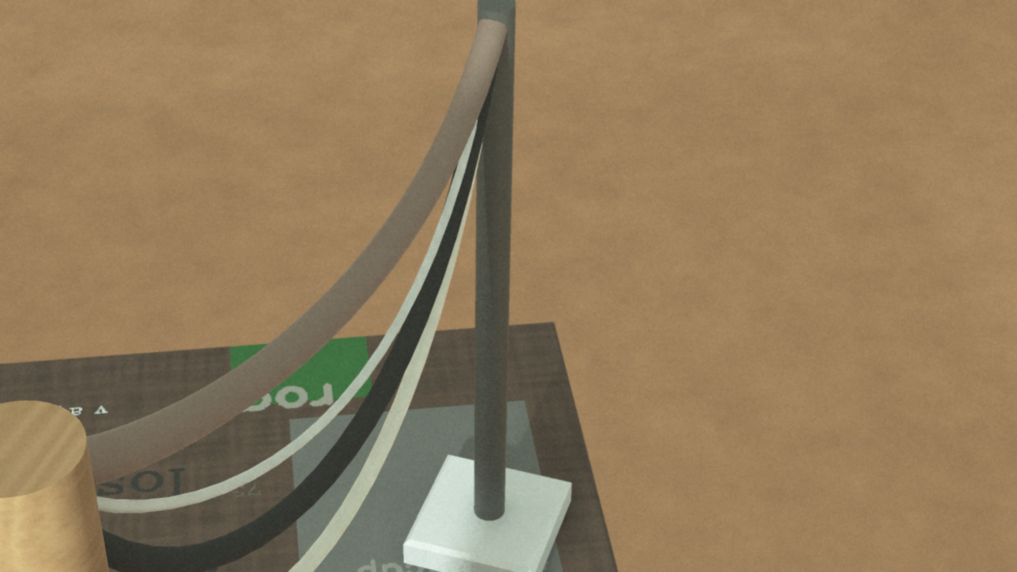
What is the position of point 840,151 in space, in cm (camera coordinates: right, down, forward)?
(39.7, -16.1, 217.2)

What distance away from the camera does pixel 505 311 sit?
716mm

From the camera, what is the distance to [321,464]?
552mm

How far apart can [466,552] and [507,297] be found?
123mm

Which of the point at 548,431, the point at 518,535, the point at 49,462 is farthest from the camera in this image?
the point at 548,431

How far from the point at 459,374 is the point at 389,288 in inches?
42.08

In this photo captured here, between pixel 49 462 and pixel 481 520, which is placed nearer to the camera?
pixel 49 462

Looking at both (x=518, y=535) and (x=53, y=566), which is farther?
(x=518, y=535)

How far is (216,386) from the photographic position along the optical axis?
0.452m

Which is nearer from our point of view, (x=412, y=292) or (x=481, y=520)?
(x=412, y=292)

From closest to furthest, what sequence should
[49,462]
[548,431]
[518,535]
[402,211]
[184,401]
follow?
[49,462] → [184,401] → [402,211] → [518,535] → [548,431]

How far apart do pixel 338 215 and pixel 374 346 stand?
3.817 feet

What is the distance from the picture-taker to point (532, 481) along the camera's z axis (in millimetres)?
803

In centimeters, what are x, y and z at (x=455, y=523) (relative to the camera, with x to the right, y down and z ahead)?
(-2.3, 10.2, 78.2)

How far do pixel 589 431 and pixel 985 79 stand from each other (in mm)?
854

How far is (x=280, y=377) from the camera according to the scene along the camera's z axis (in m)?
0.482

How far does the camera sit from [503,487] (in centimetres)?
77.6

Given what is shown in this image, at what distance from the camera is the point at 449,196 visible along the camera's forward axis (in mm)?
629

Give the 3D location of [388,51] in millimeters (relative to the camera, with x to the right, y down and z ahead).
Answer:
(-155, -301, 2338)

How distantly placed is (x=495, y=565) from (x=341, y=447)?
0.718 feet

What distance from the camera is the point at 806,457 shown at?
1.748 m

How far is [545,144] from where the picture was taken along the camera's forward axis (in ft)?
7.132

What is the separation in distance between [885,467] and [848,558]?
0.132 m
